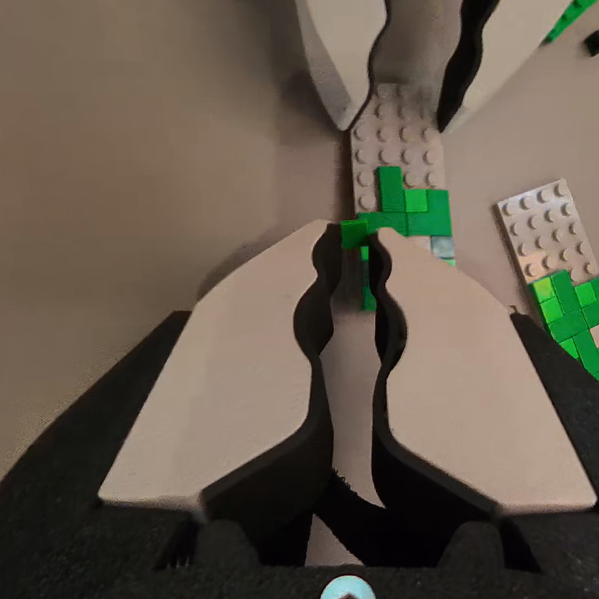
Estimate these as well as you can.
dist point (x=294, y=533) to point (x=57, y=170) (millimetres): 135
point (x=57, y=170) depth from viewpoint (millimetres): 158
depth to point (x=294, y=533) (millimetres): 164
line length point (x=332, y=101) to point (x=260, y=166) (millimetres): 33
estimated 3D distance, point (x=233, y=47) to point (x=151, y=464) (millimetres): 144
point (x=260, y=166) depth from viewpoint (millimetres): 166
range delta point (x=477, y=222) minus point (x=332, y=101) (millimetres): 26
nearer the camera, point (x=151, y=464) or point (x=233, y=47): point (x=151, y=464)
